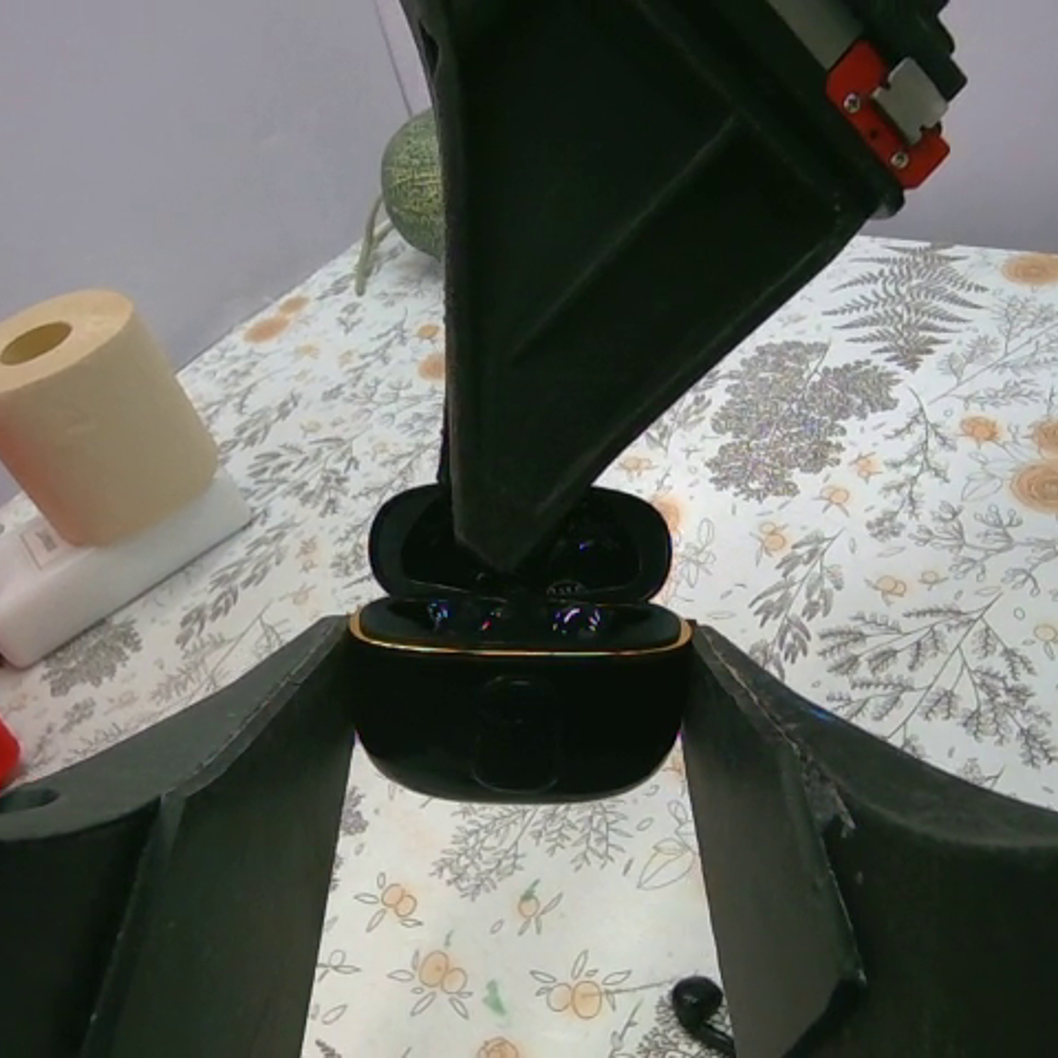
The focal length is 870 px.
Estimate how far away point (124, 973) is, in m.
0.063
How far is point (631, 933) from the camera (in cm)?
32.6
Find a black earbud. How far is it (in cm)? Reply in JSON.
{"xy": [699, 997], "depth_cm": 29.9}
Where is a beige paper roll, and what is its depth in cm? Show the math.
Pixel: (76, 397)
Opposite edges: (18, 315), (154, 524)
Apparent size = sqrt((154 - 18)^2 + (524 - 315)^2) = 249 px
Actual size: about 13.8 cm
Depth = focal length * actual size / apparent size = 870 * 13.8 / 249 = 48.2 cm
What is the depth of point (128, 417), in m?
0.466
